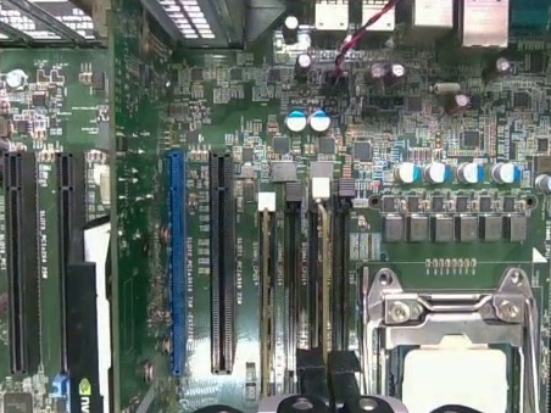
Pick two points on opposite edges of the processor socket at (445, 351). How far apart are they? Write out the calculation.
Real span ≈ 7.5 cm
Opposite edges: (362, 352), (539, 350)
Span in the image = √((539 - 362)² + (352 - 350)²) = 177 px
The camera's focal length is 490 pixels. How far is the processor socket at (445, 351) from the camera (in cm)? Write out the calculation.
Depth = focal length · real span / span in the image = 490 · 7.5 / 177 = 20.8 cm
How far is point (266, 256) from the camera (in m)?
0.197
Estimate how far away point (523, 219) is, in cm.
19.7
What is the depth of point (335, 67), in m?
0.180
